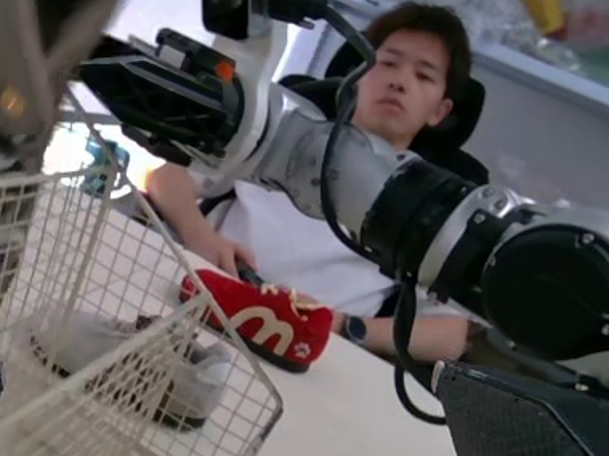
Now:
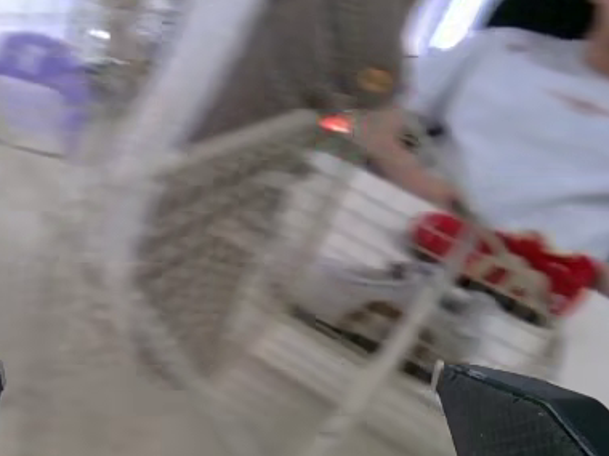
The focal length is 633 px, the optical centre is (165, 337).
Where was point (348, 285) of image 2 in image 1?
[97, 337]
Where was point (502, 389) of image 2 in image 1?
on the gripper
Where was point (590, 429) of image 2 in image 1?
on the gripper
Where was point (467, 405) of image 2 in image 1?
on the gripper
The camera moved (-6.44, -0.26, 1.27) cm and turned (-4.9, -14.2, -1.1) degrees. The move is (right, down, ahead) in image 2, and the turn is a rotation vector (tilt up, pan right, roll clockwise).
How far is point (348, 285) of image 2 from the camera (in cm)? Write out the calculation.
Match in image 1: (97, 337)
Lens distortion: small
Without the rotation = (97, 337) rotated by (4.9, 14.2, 1.1) degrees = (255, 283)
Disparity in x = 255 - 348 = -93 px
Pixels from centre = 255 - 165 = 90 px
Depth = (focal length * move right - pixels from centre * move ahead) / disparity = (633 * (-6.44) - 90 * 1.27) / (-93) = (-4076.52 - 114.3) / (-93) = -4190.82 / (-93) = 45.1 cm
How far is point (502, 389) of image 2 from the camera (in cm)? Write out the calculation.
Match in image 1: it moves with the camera, so can't triangulate
Depth: about 8.4 cm
